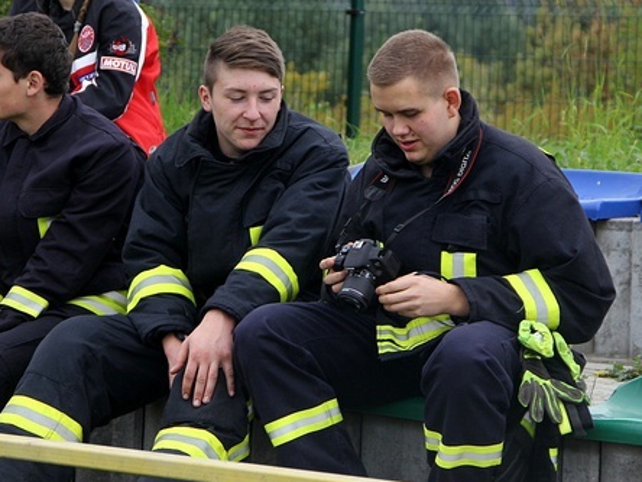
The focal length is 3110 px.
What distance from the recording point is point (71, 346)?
8467 millimetres

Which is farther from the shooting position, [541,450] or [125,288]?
[125,288]

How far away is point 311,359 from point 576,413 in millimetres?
776

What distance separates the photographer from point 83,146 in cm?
925

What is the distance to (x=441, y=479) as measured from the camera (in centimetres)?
738

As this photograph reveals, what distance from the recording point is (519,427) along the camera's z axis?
7.63m

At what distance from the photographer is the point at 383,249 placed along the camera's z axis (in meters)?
8.09

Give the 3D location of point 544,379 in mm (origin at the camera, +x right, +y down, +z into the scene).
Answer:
(537, 334, 7498)

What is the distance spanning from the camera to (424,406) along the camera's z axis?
8.02 meters

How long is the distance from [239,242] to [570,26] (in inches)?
469

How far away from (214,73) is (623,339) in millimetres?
2917

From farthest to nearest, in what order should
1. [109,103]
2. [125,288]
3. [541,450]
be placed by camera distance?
1. [109,103]
2. [125,288]
3. [541,450]

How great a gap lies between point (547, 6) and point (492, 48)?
50 cm

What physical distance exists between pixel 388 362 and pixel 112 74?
10.4ft

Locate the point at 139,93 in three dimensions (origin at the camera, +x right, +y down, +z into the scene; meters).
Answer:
(-0.67, -0.54, 11.46)

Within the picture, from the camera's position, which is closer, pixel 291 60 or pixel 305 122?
pixel 305 122

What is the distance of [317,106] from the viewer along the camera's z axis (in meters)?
19.7

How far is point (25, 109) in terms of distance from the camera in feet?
30.6

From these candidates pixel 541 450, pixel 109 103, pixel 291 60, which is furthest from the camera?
pixel 291 60

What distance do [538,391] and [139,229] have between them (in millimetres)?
1776

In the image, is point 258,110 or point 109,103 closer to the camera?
point 258,110

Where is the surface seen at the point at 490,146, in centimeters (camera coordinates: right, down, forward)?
(44, -24, 800)

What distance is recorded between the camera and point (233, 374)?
8.18 metres
